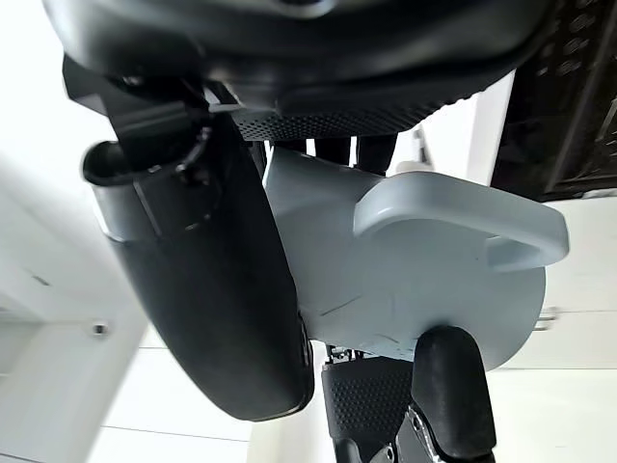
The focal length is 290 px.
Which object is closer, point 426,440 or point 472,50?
point 472,50

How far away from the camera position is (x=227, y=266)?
0.202ft

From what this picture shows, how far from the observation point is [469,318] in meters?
0.106

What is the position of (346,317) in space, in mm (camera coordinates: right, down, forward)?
(13, 27, 99)

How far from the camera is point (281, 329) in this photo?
0.257ft

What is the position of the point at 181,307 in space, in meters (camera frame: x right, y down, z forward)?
(-0.027, 0.014, 0.063)

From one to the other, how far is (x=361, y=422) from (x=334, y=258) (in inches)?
5.28

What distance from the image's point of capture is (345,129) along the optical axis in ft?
0.247

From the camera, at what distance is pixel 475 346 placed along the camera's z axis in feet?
0.345

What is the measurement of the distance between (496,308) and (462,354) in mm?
22

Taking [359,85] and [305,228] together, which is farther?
[305,228]

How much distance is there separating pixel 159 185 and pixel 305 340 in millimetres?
64

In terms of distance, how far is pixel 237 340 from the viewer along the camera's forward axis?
0.070m

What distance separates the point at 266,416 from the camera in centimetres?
8.9

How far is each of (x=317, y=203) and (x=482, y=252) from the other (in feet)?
0.192

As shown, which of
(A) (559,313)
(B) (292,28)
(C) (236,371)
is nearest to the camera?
(B) (292,28)

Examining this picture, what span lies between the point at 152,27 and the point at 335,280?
76 mm

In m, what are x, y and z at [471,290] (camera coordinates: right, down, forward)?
(0.058, 0.018, 0.102)

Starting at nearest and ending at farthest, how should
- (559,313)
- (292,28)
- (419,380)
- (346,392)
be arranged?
(292,28)
(419,380)
(346,392)
(559,313)

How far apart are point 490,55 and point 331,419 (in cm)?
19.3

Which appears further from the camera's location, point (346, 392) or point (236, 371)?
point (346, 392)

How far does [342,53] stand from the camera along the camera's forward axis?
0.164 feet

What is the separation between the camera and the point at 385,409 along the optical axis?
178mm
